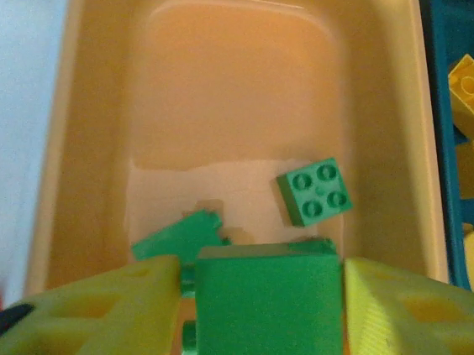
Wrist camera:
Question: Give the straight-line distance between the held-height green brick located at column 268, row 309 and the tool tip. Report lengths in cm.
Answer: 1.2

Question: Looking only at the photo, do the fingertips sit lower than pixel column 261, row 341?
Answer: no

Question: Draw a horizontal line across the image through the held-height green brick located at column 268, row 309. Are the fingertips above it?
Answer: yes

